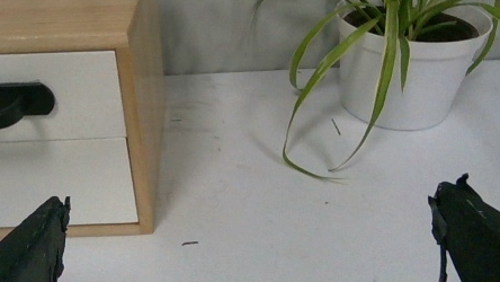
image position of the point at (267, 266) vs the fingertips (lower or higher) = lower
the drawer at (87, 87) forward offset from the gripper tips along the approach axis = 0.232 metres
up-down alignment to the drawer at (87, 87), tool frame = 0.099 metres down
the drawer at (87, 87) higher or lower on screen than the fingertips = higher
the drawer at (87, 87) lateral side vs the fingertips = left
